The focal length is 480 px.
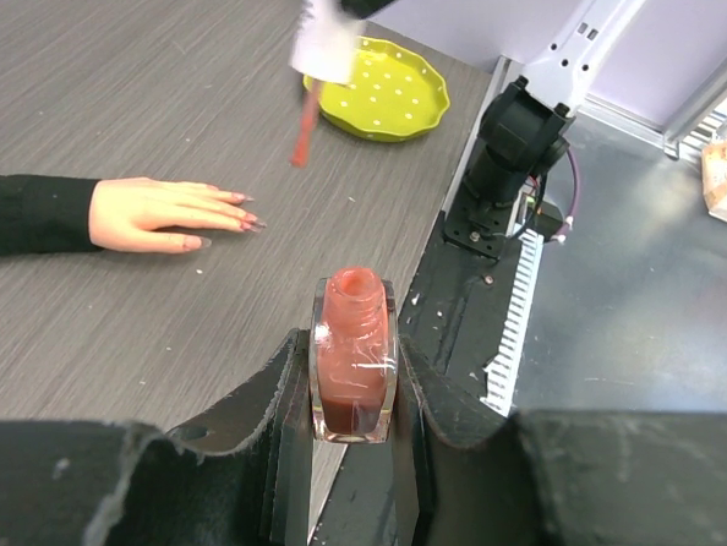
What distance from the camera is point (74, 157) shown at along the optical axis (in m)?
0.486

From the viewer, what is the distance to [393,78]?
2.172 ft

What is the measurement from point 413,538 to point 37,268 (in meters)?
0.448

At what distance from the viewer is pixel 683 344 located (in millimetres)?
538

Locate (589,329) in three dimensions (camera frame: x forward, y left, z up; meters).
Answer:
(0.518, -0.245, -0.062)

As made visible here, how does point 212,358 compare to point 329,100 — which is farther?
point 329,100

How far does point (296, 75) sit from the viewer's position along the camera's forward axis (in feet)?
2.077

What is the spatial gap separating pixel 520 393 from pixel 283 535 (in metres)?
0.421

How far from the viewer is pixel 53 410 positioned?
1.181 ft

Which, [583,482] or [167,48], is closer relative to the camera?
[583,482]

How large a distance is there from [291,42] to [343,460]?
21.95 inches

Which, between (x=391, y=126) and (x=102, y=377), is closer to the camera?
(x=102, y=377)

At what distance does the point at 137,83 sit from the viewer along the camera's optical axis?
0.560 metres

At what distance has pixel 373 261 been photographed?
50.1cm

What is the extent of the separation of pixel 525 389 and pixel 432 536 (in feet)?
1.399

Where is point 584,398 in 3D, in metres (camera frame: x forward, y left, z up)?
(0.471, -0.219, -0.124)

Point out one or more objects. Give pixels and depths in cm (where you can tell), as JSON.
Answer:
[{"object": "uncapped glass polish bottle", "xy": [355, 351]}, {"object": "yellow-green dotted dish", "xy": [393, 93], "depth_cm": 64.6}]

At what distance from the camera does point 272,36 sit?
666mm
